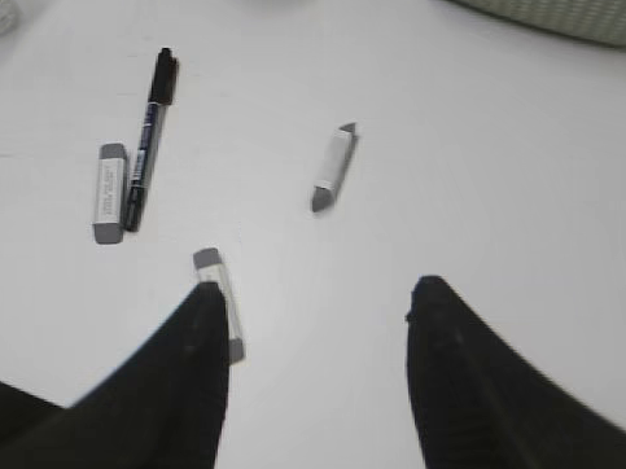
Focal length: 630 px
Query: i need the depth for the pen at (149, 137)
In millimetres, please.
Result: about 391 mm
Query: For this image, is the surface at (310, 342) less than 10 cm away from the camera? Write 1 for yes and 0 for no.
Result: 0
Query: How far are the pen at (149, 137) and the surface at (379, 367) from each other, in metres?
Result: about 0.195 m
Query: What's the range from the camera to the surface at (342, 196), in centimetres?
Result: about 38.0 cm
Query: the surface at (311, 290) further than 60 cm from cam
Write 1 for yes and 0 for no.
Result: 0
